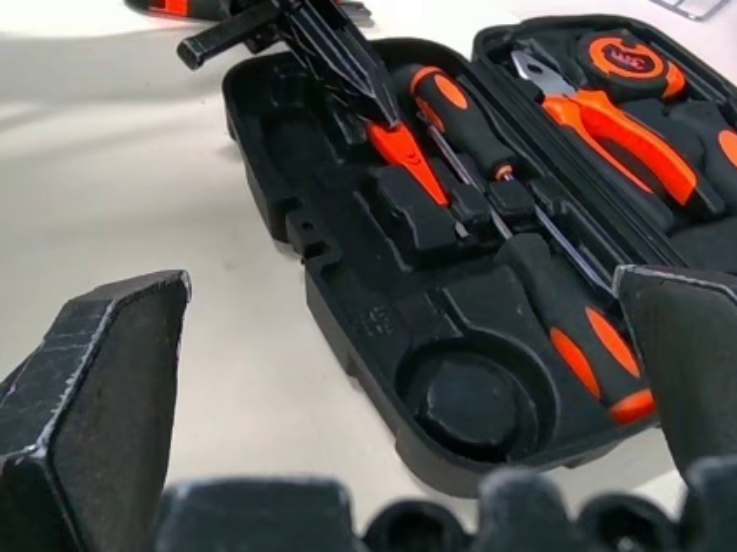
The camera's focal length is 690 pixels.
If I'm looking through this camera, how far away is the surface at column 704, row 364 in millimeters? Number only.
80
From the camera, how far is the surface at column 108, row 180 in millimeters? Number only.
315
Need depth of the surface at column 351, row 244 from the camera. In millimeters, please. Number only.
288
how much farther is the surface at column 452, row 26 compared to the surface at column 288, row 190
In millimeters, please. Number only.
156
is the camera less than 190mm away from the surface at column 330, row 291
No
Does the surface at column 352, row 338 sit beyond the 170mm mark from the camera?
Yes
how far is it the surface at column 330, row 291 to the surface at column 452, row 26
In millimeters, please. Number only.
263
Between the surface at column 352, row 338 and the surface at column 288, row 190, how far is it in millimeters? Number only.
79
